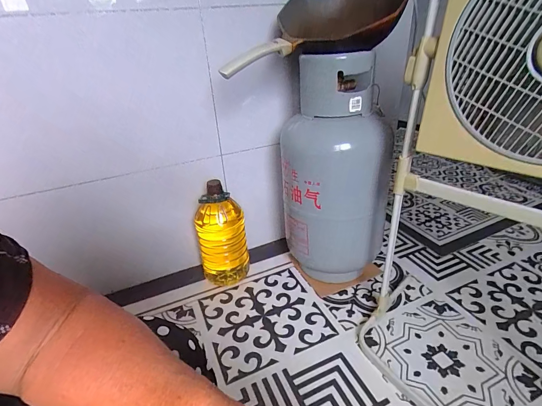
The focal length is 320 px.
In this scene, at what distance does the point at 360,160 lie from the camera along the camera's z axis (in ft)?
2.581

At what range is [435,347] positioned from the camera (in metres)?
0.809

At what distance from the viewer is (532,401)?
26.99 inches

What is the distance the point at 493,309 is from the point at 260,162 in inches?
32.52

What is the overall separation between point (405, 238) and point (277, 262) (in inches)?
19.58

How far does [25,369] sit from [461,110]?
2.183 ft

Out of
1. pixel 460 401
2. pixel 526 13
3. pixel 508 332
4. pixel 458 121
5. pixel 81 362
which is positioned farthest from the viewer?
pixel 508 332

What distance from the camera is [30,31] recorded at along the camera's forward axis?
695 mm

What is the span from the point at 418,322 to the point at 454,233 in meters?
0.473

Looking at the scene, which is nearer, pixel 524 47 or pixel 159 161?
pixel 524 47

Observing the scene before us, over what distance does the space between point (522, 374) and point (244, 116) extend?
3.237 ft

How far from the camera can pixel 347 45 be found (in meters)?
0.657

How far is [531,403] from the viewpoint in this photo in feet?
2.232

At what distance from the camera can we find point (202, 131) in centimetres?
92.5

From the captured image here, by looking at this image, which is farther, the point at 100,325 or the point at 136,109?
the point at 136,109

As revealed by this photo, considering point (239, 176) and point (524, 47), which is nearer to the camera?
point (524, 47)

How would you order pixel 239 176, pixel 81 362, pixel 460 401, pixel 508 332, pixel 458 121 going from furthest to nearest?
pixel 239 176 > pixel 508 332 > pixel 460 401 > pixel 458 121 > pixel 81 362

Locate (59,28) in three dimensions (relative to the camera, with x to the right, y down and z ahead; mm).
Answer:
(-476, -393, 712)

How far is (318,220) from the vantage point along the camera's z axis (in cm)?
87.7

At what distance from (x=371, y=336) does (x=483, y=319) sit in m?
0.317

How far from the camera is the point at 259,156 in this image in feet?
3.544

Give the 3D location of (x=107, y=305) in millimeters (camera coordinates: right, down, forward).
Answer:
(-155, 97, 301)

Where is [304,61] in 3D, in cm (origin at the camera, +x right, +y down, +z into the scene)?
(8.2, -34.9, 77.9)
